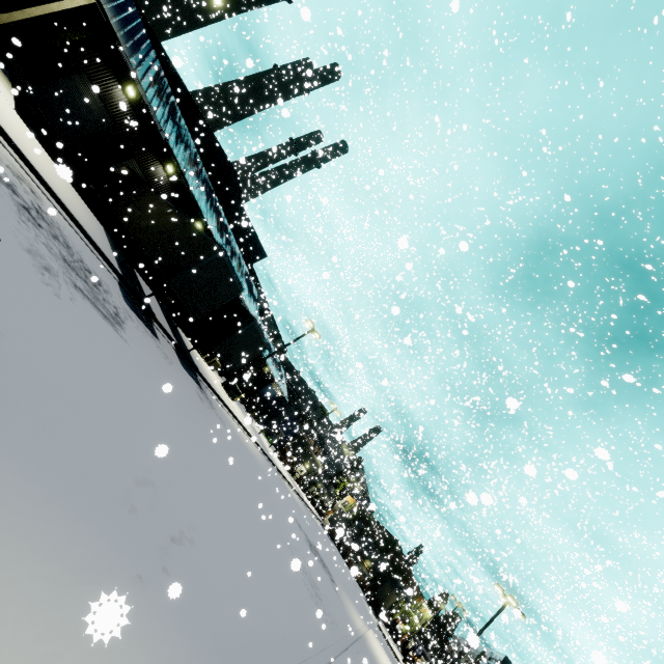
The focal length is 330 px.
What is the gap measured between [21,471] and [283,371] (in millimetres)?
55372

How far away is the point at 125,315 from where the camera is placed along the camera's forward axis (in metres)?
12.2

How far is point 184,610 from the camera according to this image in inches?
194

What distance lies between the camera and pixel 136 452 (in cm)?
649

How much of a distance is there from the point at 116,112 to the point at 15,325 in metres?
24.0

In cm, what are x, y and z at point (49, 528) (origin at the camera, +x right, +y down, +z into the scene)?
(-298, 207, 349)

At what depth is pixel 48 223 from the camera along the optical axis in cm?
991

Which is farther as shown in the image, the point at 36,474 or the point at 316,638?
the point at 316,638

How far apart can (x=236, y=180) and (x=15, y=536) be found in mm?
30292

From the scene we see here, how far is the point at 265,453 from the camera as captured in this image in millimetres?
31578

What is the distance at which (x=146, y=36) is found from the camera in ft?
66.7

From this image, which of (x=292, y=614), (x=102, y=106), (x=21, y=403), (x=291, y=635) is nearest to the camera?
(x=21, y=403)

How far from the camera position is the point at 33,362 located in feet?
16.4

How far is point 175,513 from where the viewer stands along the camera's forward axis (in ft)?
21.5

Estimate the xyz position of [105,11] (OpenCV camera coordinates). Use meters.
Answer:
(-10.30, -14.54, 15.09)

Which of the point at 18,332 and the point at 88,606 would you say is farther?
the point at 18,332

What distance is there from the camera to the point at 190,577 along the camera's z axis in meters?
5.65

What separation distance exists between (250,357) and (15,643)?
58.6 feet

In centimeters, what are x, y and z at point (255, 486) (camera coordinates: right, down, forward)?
(-396, 801, 1725)

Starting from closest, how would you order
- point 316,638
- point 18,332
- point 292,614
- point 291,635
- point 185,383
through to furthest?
point 18,332 → point 291,635 → point 292,614 → point 316,638 → point 185,383

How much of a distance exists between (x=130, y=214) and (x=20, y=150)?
787 cm

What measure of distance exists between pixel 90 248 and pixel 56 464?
11913 mm

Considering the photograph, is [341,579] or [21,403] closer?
[21,403]
